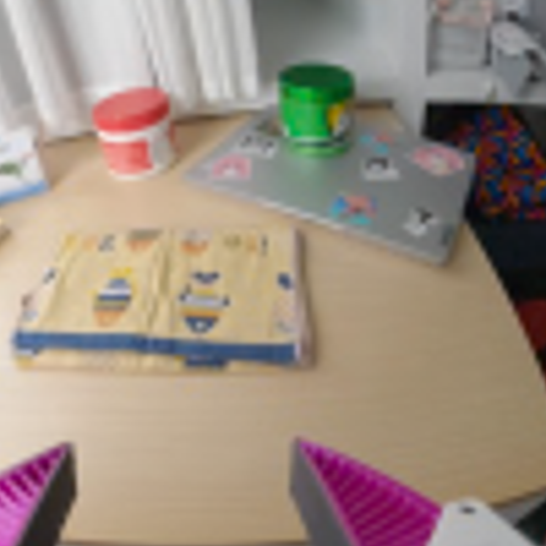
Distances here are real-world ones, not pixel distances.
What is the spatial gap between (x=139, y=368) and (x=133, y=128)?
11.66 inches

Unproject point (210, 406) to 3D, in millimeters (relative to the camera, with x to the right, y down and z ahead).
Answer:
(-44, 100, 346)

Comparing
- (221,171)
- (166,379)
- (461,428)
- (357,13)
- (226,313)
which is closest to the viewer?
(461,428)

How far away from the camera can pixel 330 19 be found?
2.943 ft

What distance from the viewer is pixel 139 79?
58.8cm

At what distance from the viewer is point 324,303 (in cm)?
41.8

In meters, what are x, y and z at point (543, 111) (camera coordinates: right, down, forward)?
(0.961, -0.526, 1.367)

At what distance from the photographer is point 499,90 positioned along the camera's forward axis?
2.249ft

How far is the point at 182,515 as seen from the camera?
11.23 inches

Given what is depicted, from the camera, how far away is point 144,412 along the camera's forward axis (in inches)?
13.47

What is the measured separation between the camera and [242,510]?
0.947 ft

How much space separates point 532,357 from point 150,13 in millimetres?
549

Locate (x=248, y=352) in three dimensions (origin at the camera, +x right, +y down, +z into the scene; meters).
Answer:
(-0.018, 0.062, 0.374)

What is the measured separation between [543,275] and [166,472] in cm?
93.2

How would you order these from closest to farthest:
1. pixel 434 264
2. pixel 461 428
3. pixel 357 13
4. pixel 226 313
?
pixel 461 428
pixel 226 313
pixel 434 264
pixel 357 13

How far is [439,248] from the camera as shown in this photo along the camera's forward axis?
439 millimetres

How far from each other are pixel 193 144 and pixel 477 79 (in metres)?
0.472

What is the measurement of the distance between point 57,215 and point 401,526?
0.530m

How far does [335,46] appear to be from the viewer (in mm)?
764

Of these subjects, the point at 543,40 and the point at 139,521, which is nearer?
the point at 139,521

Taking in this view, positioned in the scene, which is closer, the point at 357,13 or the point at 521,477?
the point at 521,477

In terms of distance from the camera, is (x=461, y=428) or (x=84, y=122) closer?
(x=461, y=428)

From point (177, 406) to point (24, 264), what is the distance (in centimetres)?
25.4
